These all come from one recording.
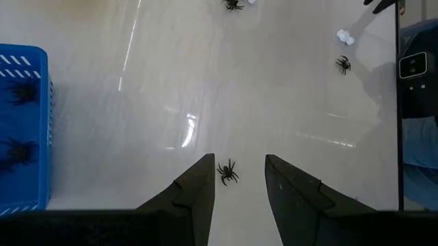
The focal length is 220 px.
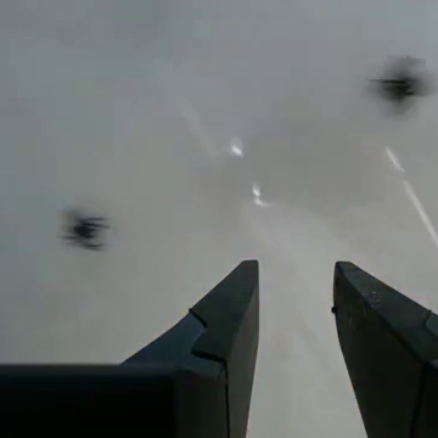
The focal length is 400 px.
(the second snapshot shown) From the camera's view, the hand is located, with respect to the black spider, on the right.
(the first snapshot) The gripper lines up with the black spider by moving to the left.
